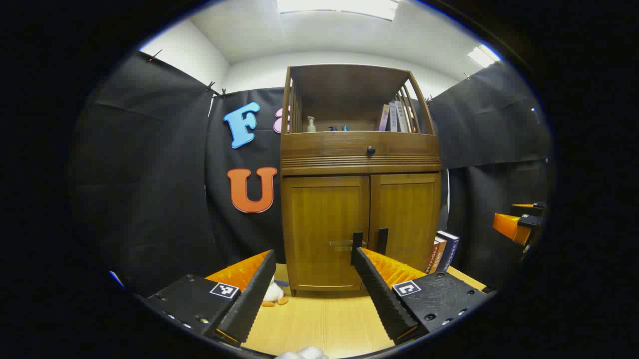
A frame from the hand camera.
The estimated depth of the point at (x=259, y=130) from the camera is 0.878 m.
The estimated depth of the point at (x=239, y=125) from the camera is 0.875 m.
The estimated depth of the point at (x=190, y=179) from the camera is 0.739 m.
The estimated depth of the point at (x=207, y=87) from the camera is 0.760 m.
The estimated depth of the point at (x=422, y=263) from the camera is 0.426 m.
